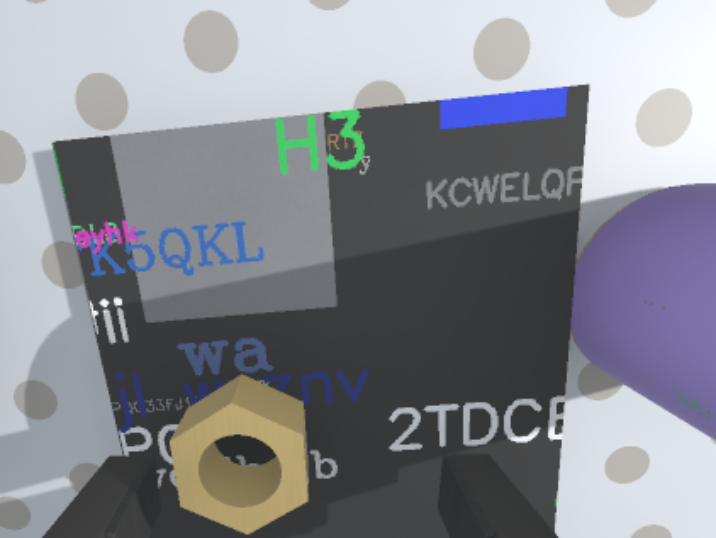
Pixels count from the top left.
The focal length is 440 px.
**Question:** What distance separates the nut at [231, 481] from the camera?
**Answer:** Maybe 0.109 m.

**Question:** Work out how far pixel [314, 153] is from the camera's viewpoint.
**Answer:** That's 0.106 m.

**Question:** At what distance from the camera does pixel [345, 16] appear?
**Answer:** It's about 0.111 m away.

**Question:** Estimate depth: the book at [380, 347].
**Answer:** 0.116 m from the camera.

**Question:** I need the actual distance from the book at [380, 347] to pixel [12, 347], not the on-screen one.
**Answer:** It comes to 0.106 m.

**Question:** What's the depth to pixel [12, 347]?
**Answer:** About 0.113 m.

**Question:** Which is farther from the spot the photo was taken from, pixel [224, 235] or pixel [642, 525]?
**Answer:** Pixel [642, 525], it's more distant.

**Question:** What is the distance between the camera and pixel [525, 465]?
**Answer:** About 0.127 m from the camera.

